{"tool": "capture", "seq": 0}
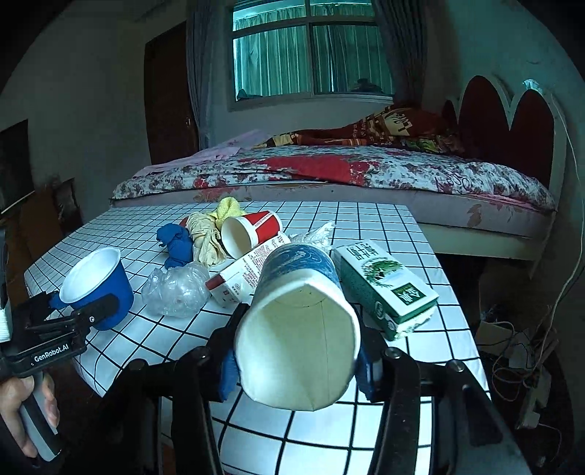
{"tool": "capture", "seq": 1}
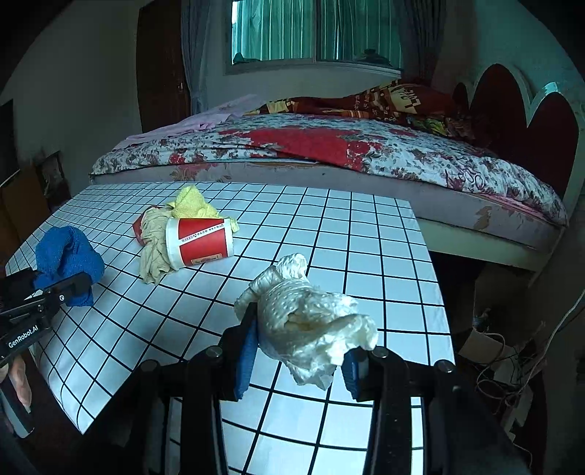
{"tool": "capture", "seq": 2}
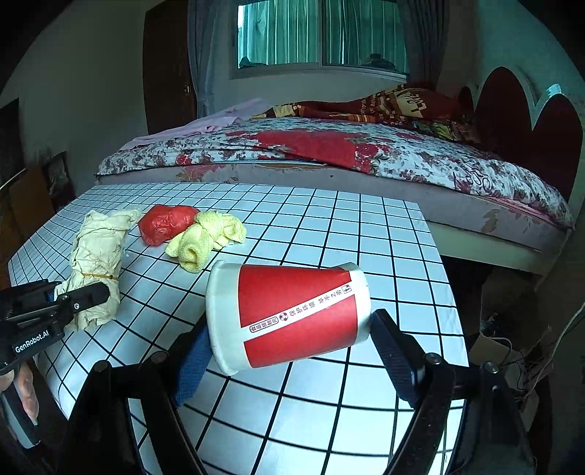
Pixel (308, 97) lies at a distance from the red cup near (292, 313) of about 1.93m.
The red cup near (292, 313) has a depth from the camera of 0.10m.
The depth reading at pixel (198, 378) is 0.08m.
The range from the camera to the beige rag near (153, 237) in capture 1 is 0.24m.
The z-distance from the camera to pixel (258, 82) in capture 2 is 1.54m.
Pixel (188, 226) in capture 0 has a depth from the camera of 0.32m.
